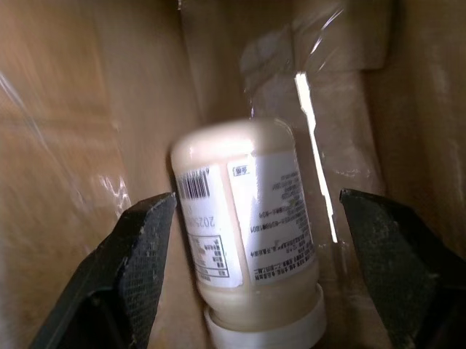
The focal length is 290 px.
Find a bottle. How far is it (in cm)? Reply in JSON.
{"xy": [251, 233], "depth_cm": 11.0}
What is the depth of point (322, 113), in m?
0.141
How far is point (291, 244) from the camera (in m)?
0.114
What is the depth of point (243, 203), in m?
0.110
